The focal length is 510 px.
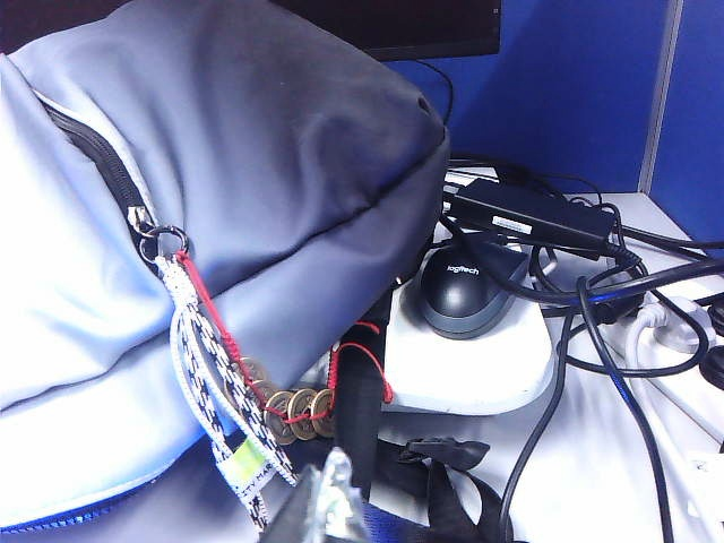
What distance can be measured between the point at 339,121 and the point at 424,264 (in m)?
0.111

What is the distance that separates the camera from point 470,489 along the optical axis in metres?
0.267

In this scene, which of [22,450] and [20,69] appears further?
[20,69]

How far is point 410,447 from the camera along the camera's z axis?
267 mm

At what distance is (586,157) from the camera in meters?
0.683

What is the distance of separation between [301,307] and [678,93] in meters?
0.563

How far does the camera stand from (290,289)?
0.268m

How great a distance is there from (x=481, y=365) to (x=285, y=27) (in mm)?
262

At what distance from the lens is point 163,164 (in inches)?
11.23

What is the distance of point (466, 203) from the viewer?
456 mm

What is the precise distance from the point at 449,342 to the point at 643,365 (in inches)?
4.87

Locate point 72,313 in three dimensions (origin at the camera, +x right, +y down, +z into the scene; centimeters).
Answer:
(-14.2, 2.1, 24.8)

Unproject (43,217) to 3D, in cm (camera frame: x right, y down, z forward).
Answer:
(-16.9, -2.7, 26.9)

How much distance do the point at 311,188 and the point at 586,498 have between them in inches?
8.56

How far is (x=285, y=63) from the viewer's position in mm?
331

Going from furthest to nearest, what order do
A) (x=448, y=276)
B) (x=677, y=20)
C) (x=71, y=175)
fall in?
(x=677, y=20) → (x=448, y=276) → (x=71, y=175)

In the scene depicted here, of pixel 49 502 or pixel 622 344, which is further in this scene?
pixel 622 344

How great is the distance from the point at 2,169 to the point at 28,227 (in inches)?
1.91

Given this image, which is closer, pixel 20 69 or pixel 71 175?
pixel 71 175

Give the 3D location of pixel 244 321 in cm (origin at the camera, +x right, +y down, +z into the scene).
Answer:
(-6.1, 2.6, 25.4)

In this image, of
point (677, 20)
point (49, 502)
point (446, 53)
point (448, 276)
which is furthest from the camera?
point (677, 20)

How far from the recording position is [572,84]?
640mm

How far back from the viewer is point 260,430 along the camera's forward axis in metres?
0.239
